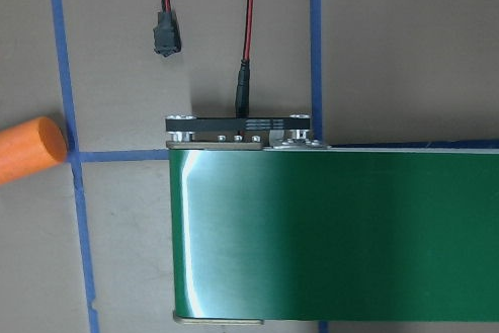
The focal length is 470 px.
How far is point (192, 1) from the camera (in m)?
0.432
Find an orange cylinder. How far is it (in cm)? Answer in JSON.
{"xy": [24, 149], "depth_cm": 42.1}
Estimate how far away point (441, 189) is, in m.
0.387
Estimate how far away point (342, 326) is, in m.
0.490
